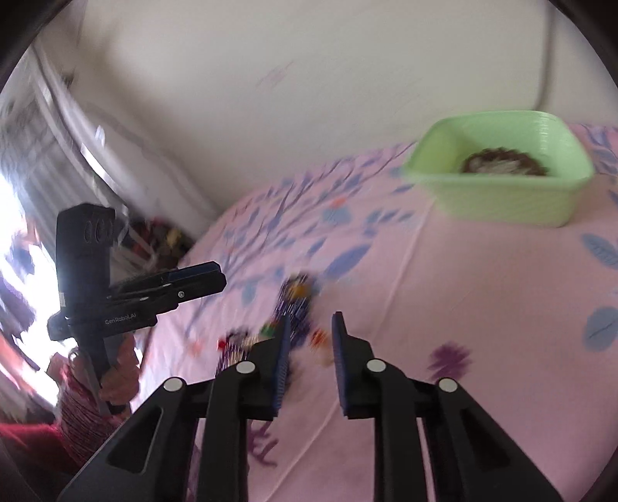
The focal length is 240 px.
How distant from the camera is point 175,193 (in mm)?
708

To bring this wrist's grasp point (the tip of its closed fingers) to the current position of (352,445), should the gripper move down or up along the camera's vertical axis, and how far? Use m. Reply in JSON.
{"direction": "down", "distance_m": 0.075}

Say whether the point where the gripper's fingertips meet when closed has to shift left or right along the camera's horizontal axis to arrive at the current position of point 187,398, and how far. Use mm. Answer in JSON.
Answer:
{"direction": "left", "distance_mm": 42}

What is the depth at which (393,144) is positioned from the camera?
1.118 feet

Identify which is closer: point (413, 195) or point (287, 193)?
point (413, 195)

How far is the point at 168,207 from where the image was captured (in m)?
0.704

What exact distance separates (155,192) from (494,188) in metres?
0.872

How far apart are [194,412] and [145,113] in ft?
2.820

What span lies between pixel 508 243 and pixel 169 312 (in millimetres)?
548

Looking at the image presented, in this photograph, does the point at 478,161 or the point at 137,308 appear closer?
the point at 137,308

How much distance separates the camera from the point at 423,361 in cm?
12.7

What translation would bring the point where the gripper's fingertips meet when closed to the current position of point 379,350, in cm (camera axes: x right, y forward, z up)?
(4.6, 2.1, -2.3)

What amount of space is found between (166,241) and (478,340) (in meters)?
0.889

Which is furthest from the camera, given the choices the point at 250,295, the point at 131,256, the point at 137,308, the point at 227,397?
the point at 131,256

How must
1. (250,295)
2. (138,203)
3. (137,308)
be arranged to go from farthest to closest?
(138,203) → (250,295) → (137,308)

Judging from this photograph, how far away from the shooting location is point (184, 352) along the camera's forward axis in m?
0.296

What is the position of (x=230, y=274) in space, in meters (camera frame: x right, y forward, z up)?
(-0.128, 0.368, -0.017)

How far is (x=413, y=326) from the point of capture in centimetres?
14.7

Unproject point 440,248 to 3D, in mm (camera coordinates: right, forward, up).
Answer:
(107, 175, 12)

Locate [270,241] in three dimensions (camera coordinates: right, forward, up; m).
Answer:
(-0.061, 0.363, 0.035)

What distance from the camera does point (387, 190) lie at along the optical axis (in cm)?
28.0

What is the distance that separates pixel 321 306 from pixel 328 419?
101 millimetres

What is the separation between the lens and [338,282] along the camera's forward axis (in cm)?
21.9

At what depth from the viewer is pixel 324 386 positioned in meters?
0.154

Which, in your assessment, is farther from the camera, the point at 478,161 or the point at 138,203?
the point at 138,203

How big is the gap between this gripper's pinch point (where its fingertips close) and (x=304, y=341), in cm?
7.2

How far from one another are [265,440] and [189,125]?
0.687 metres
